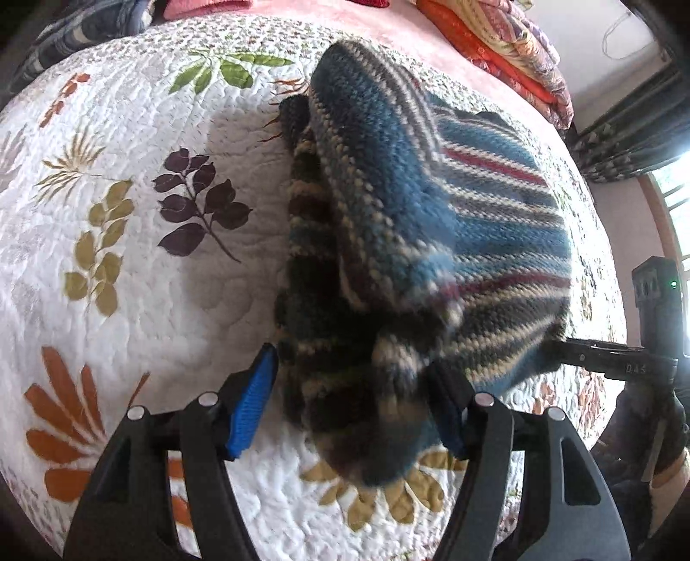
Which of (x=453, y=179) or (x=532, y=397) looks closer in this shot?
(x=453, y=179)

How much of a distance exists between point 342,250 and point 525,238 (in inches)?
5.42

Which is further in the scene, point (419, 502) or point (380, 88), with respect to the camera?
point (419, 502)

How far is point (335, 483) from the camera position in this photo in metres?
0.130

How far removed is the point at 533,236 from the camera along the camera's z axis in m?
0.153

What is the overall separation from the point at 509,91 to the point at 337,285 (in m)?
0.817

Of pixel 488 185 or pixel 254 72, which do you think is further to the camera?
pixel 254 72

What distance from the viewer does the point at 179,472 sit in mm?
98

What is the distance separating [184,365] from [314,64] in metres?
0.316

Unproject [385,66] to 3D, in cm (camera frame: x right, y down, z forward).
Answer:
(2.3, -12.9, 11.7)

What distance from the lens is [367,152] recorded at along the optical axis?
0.293 feet

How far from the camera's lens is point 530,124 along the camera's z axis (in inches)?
17.75

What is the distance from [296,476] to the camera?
0.406 feet

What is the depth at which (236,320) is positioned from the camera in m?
0.137

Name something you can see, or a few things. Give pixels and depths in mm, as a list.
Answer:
- striped knitted garment [431, 224]: 88 mm
- quilt [142, 267]: 123 mm

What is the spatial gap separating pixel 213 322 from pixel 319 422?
0.260 ft

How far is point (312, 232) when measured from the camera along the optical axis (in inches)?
4.30

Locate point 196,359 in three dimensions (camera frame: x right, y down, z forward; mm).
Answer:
(-82, 42, 123)
